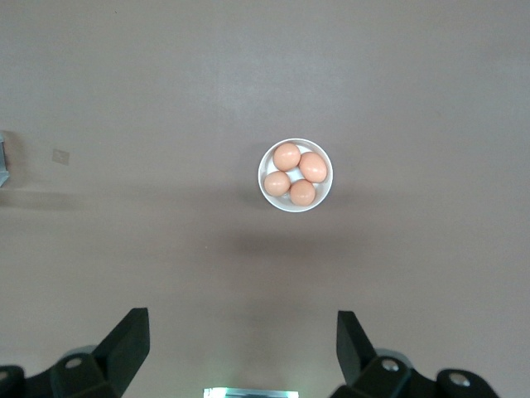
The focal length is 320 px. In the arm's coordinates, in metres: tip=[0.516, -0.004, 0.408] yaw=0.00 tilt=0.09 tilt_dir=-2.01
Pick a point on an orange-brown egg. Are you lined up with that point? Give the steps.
Orange-brown egg: at (313, 167)
Going straight down, the gripper lands at: (266, 192)
Error right in the image ≈ 0.076 m
Error up in the image ≈ 0.041 m
Image right, in the arm's axes = (cos(yaw), sin(yaw)) = (cos(0.00), sin(0.00)) = (1.000, 0.000)
Image up, in the arm's axes = (-sin(yaw), cos(yaw)) = (0.000, 1.000)
Move = error right × image right + error up × image up = 0.076 × (1.000, 0.000) + 0.041 × (0.000, 1.000) = (0.076, 0.041) m
New position = tip + move = (0.516, -0.004) + (0.076, 0.041) = (0.592, 0.037) m
Distance to move = √(0.076² + 0.041²) = 0.086 m
Lined up (within 0.02 m)? 0.086 ≥ 0.02, so no
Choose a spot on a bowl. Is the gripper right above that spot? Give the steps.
Bowl: at (280, 202)
Going straight down, the gripper lands at: (266, 192)
Error right in the image ≈ 0.022 m
Error up in the image ≈ -0.018 m
Image right, in the arm's axes = (cos(yaw), sin(yaw)) = (cos(0.00), sin(0.00)) = (1.000, 0.000)
Image up, in the arm's axes = (-sin(yaw), cos(yaw)) = (0.000, 1.000)
Move = error right × image right + error up × image up = 0.022 × (1.000, 0.000) + (-0.018) × (0.000, 1.000) = (0.022, -0.018) m
New position = tip + move = (0.516, -0.004) + (0.022, -0.018) = (0.538, -0.022) m
Distance to move = √(0.022² + (-0.018)²) = 0.028 m
Lined up (within 0.02 m)? 0.028 ≥ 0.02, so no
